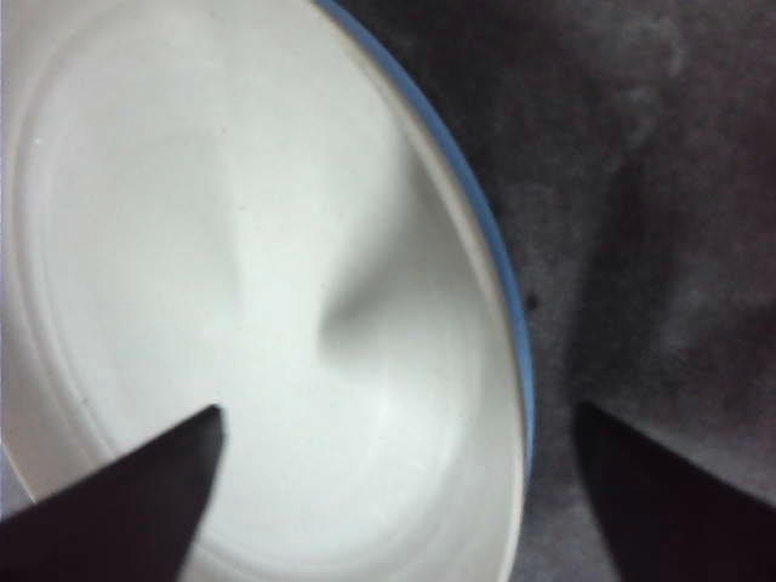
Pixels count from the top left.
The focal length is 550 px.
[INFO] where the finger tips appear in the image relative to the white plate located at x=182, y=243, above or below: below
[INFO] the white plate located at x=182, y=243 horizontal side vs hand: left
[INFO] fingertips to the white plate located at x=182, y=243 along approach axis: 6 cm
